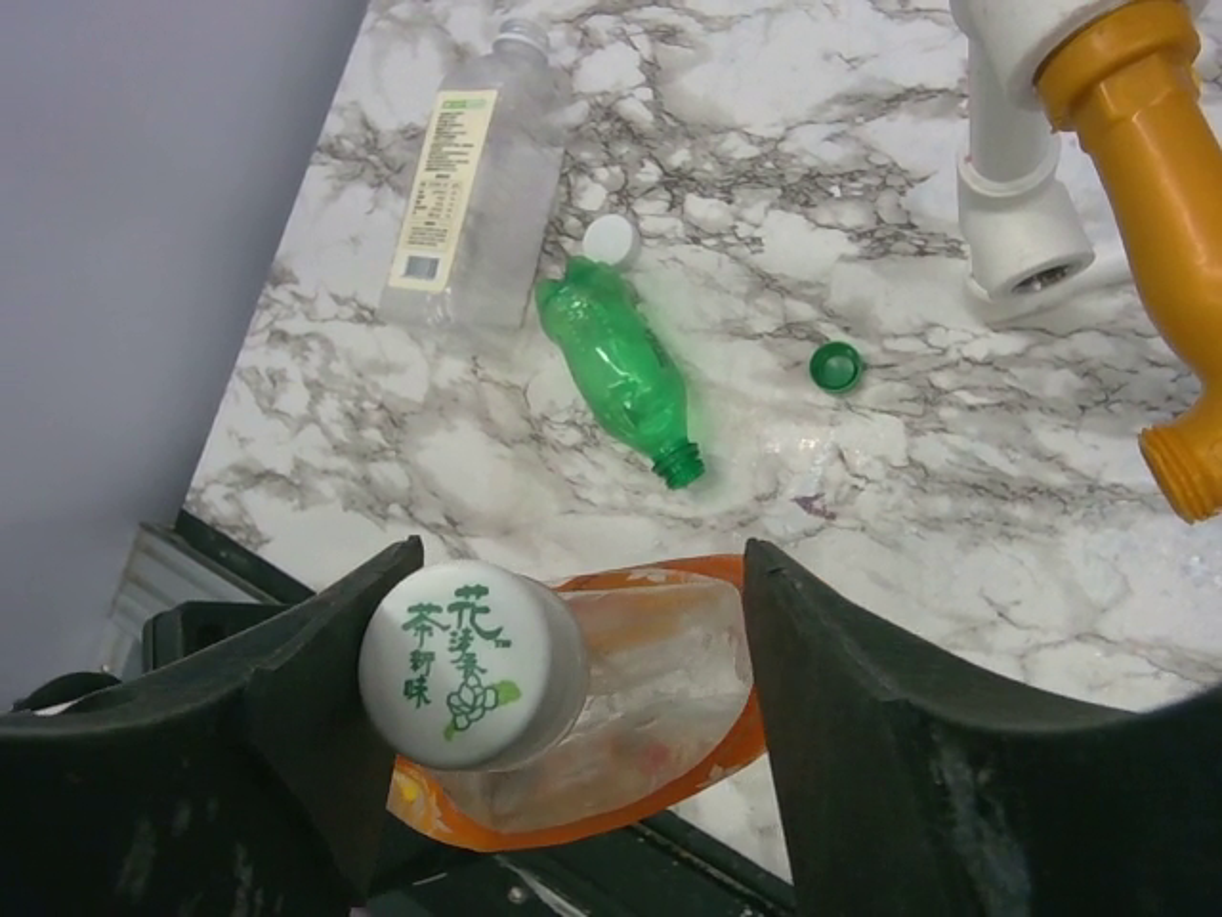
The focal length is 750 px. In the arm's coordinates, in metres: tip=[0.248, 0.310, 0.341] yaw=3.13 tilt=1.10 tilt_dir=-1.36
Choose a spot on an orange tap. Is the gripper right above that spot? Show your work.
Orange tap: pixel (1117, 85)
Spot straight below the gripper: (587, 562)
Offset right in the picture ≈ 0.104 m
Offset up in the picture ≈ 0.089 m
Picture right, in the arm's axes = (cos(yaw), sin(yaw)) = (cos(3.13), sin(3.13)) = (-1.000, 0.012)
Picture up, in the arm's axes = (-sin(yaw), cos(yaw)) = (-0.012, -1.000)
Move = offset right · picture right + offset up · picture up = 0.104 · (-1.000, 0.012) + 0.089 · (-0.012, -1.000) = (-0.105, -0.088) m
Goal = tip + move = (0.248, 0.310) + (-0.105, -0.088) = (0.143, 0.222) m
Length of the move = √((-0.105)² + (-0.088)²) = 0.137 m
Lined up (within 0.02 m)? 0.137 ≥ 0.02, so no
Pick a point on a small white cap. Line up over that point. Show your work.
Small white cap: pixel (613, 239)
Spot straight below the gripper: (587, 562)
Offset right in the picture ≈ -0.129 m (measured in the arm's xy plane; from this camera angle, the point appears right of the landing spot)
Offset up in the picture ≈ 0.242 m
Picture right, in the arm's axes = (cos(yaw), sin(yaw)) = (cos(3.13), sin(3.13)) = (-1.000, 0.012)
Picture up, in the arm's axes = (-sin(yaw), cos(yaw)) = (-0.012, -1.000)
Move = offset right · picture right + offset up · picture up = -0.129 · (-1.000, 0.012) + 0.242 · (-0.012, -1.000) = (0.126, -0.244) m
Goal = tip + move = (0.248, 0.310) + (0.126, -0.244) = (0.374, 0.066) m
Length of the move = √(0.126² + (-0.244)²) = 0.275 m
Lined up before moving (within 0.02 m)? 0.275 ≥ 0.02, so no
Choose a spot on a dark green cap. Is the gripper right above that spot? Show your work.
Dark green cap: pixel (837, 367)
Spot straight below the gripper: (587, 562)
Offset right in the picture ≈ 0.012 m
Offset up in the picture ≈ 0.130 m
Picture right, in the arm's axes = (cos(yaw), sin(yaw)) = (cos(3.13), sin(3.13)) = (-1.000, 0.012)
Picture up, in the arm's axes = (-sin(yaw), cos(yaw)) = (-0.012, -1.000)
Move = offset right · picture right + offset up · picture up = 0.012 · (-1.000, 0.012) + 0.130 · (-0.012, -1.000) = (-0.014, -0.130) m
Goal = tip + move = (0.248, 0.310) + (-0.014, -0.130) = (0.234, 0.180) m
Length of the move = √((-0.014)² + (-0.130)²) = 0.131 m
Lined up (within 0.02 m)? 0.131 ≥ 0.02, so no
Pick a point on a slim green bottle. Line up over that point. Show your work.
Slim green bottle: pixel (631, 381)
Spot straight below the gripper: (587, 562)
Offset right in the picture ≈ -0.101 m (measured in the arm's xy plane; from this camera angle, the point appears right of the landing spot)
Offset up in the picture ≈ 0.125 m
Picture right, in the arm's axes = (cos(yaw), sin(yaw)) = (cos(3.13), sin(3.13)) = (-1.000, 0.012)
Picture up, in the arm's axes = (-sin(yaw), cos(yaw)) = (-0.012, -1.000)
Move = offset right · picture right + offset up · picture up = -0.101 · (-1.000, 0.012) + 0.125 · (-0.012, -1.000) = (0.100, -0.126) m
Goal = tip + move = (0.248, 0.310) + (0.100, -0.126) = (0.348, 0.184) m
Length of the move = √(0.100² + (-0.126)²) = 0.161 m
Lined up before moving (within 0.02 m)? 0.161 ≥ 0.02, so no
